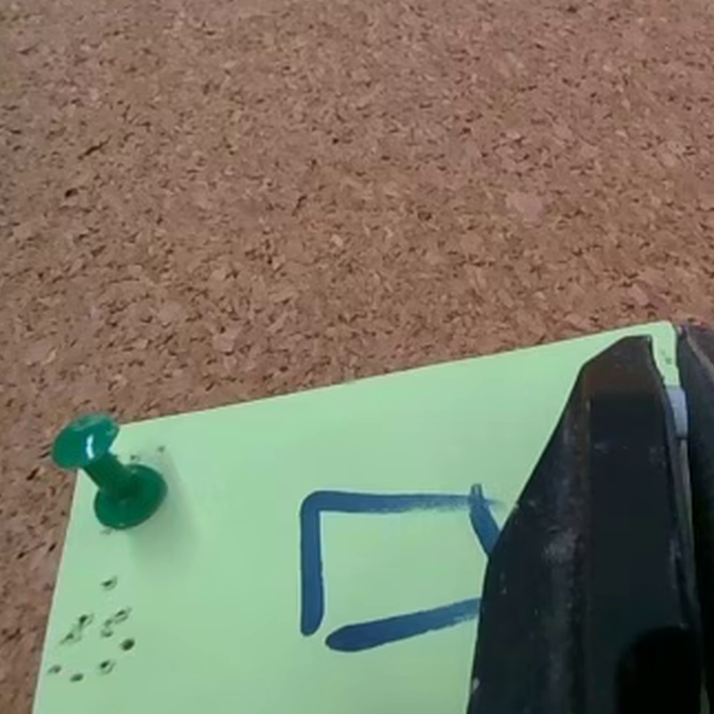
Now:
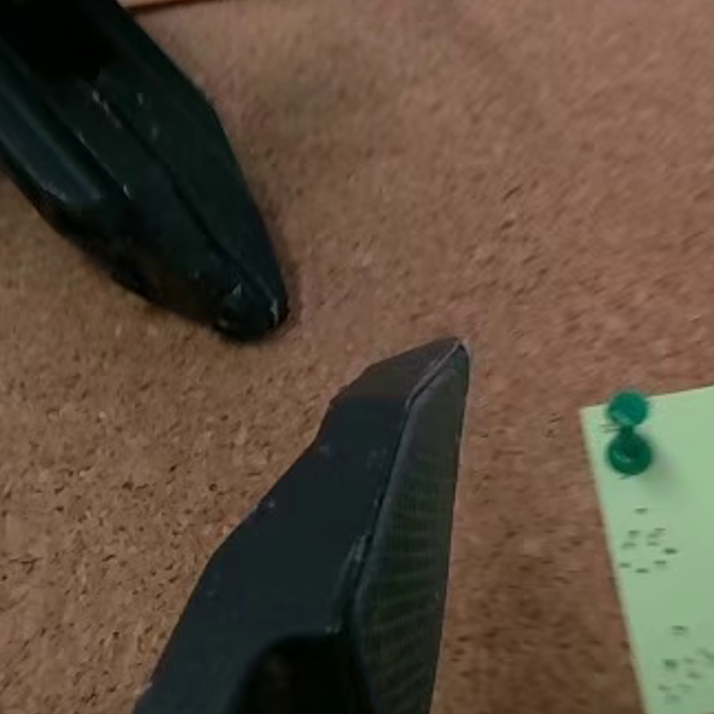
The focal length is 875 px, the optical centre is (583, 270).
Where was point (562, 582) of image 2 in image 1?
out of view
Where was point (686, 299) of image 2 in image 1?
[277, 274]
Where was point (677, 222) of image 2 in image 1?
[296, 174]
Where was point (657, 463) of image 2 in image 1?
[163, 510]
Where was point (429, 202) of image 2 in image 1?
out of view
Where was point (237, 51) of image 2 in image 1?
out of view
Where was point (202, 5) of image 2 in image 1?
out of view
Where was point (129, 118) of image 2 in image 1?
out of view
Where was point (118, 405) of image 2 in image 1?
out of view
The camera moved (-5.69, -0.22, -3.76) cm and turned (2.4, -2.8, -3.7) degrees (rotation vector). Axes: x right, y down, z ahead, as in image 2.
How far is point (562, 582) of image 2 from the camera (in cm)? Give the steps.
Same point in image 1: out of view, so can't triangulate
Estimated depth ≈ 12.6 cm
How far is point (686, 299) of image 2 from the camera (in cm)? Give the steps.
Same point in image 1: (277, 274)
Lens distortion: small
With the camera's turn undone = (277, 274) rotated by (-2.4, 2.8, 3.7) degrees = (323, 292)
Shift in x = 323 - 686 = -363 px
Pixels from centre = 323 - 583 = -260 px
Depth = (focal length × move right - pixels from centre × move ahead) / shift = (875 × (-5.69) - (-260) × (-3.76)) / (-363) = (-4978.75 - 977.6) / (-363) = -5956.35 / (-363) = 16.4 cm
